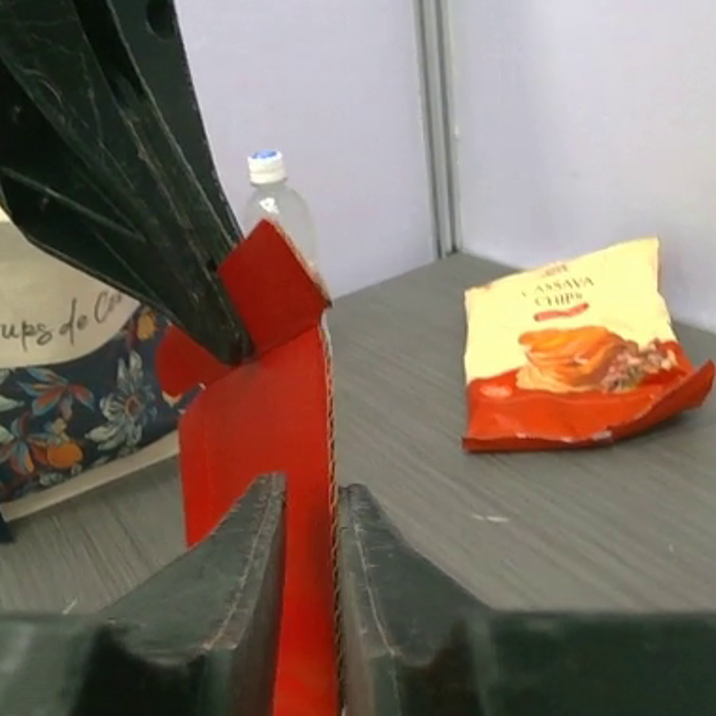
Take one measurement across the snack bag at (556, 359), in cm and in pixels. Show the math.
Physical size ~ 17.1 cm
Edges: (468, 385), (671, 326)
Apparent size = sqrt((671 - 468)**2 + (385 - 326)**2) = 211 px
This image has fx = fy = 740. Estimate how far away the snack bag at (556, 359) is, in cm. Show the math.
Distance = focal length * physical size / apparent size = 740 * 17.1 / 211 = 60.0 cm
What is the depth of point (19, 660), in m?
0.033
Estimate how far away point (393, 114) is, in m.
0.905
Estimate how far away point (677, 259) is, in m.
0.717
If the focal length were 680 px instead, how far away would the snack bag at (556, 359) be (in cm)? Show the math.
Distance = focal length * physical size / apparent size = 680 * 17.1 / 211 = 55.1 cm
